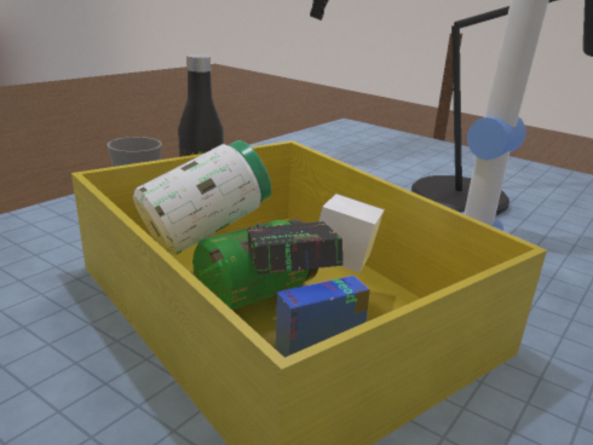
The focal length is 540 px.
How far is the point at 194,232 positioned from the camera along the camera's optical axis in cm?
55.9

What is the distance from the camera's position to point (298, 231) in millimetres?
525

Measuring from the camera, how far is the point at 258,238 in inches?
19.85

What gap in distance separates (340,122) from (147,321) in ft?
3.219

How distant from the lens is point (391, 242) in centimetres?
64.5

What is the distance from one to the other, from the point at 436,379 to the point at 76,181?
0.425m

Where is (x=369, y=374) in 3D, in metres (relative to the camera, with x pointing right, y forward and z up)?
(0.053, 0.383, -0.109)

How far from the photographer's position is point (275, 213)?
0.797 m

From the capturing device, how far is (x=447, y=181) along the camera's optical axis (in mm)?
962

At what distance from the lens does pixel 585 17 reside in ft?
2.797

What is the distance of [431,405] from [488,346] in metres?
0.080

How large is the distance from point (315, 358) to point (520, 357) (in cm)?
29.6

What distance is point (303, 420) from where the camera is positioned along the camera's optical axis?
0.354m

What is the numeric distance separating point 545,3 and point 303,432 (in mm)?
559

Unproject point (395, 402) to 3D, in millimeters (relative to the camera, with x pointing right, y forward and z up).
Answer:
(78, 420, -143)

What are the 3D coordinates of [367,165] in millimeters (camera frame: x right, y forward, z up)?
(142, 1086, 115)

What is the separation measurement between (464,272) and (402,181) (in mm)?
458

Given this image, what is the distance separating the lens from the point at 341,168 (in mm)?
691
